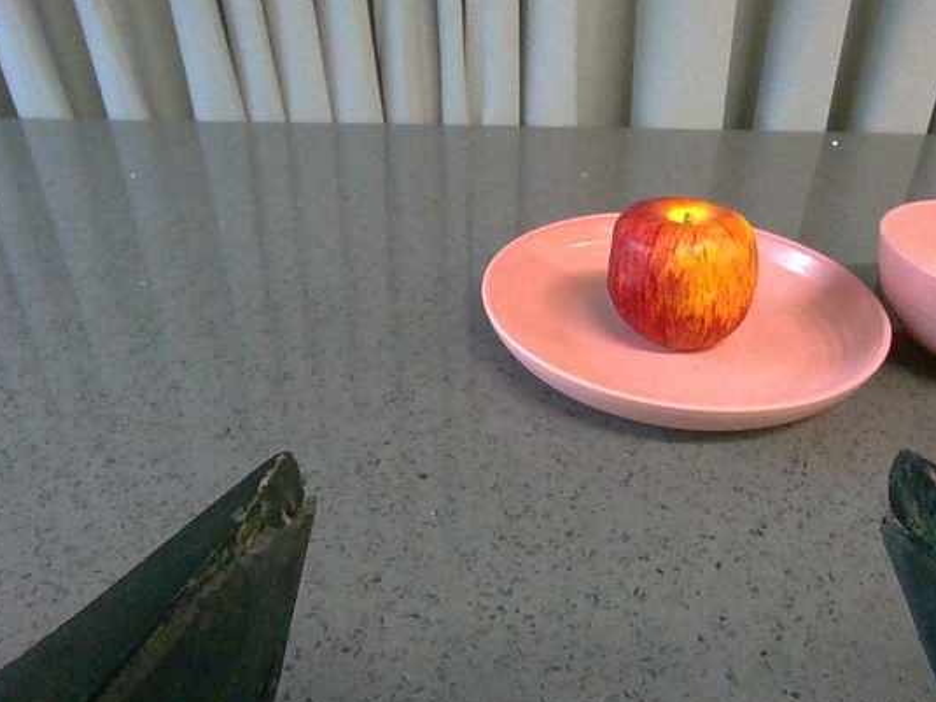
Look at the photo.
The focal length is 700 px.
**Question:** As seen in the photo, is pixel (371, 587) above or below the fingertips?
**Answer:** below

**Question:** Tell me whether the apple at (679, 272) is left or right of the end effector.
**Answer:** right

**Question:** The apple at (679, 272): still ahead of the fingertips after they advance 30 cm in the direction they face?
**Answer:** no

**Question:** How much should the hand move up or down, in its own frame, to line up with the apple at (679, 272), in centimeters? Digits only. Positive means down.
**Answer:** 6.2

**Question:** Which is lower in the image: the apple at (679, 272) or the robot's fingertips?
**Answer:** the robot's fingertips

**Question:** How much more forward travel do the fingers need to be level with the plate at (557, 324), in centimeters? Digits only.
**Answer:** 22.4

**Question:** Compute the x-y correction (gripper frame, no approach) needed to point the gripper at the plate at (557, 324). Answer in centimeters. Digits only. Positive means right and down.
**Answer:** [1.0, 11.1]

